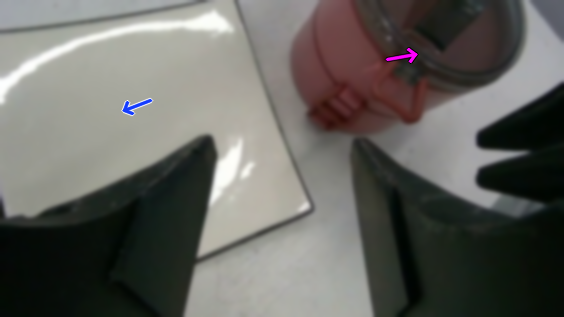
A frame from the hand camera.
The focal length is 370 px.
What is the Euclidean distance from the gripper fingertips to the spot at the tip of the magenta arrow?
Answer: 12.8 cm
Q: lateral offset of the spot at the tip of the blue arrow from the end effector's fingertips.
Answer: left 14.0 cm
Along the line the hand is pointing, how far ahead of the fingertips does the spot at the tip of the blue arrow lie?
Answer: 11.0 cm
